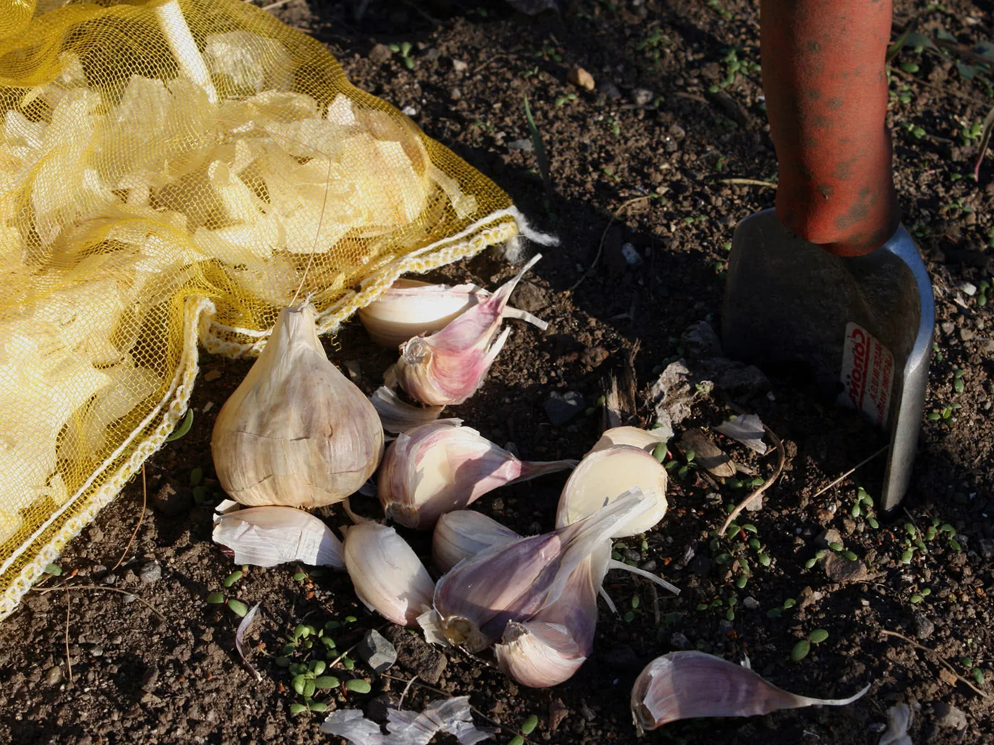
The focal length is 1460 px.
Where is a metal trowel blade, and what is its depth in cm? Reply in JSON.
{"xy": [838, 326], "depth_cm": 41.1}
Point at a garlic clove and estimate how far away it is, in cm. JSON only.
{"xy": [709, 691], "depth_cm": 34.6}
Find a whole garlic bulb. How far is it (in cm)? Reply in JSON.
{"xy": [294, 424], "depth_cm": 36.8}
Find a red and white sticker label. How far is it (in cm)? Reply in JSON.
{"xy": [867, 375], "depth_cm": 40.4}
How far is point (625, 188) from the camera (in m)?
0.480
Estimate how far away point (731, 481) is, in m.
0.399
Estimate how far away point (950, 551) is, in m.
0.386
